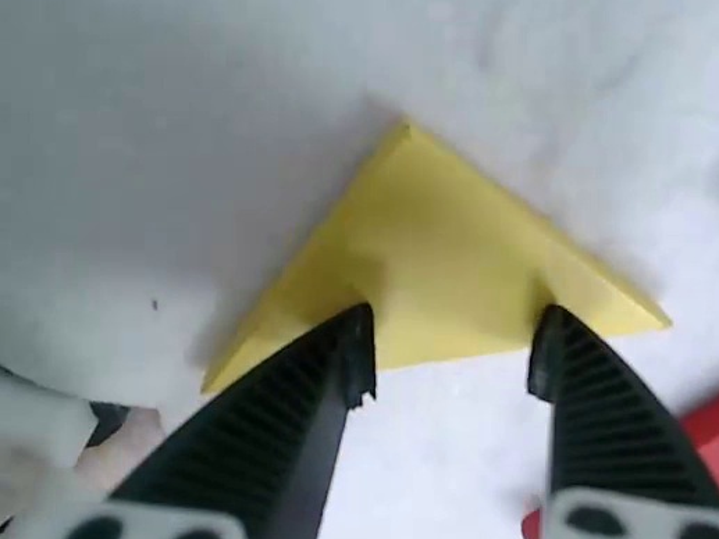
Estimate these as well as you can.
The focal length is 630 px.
* **depth separation point x=86, y=34 to point x=43, y=403:** 2.7 centimetres
* **direct distance point x=256, y=184–point x=43, y=403:** 6.2 centimetres
* **Euclidean point x=32, y=328–point x=504, y=238:** 9.0 centimetres
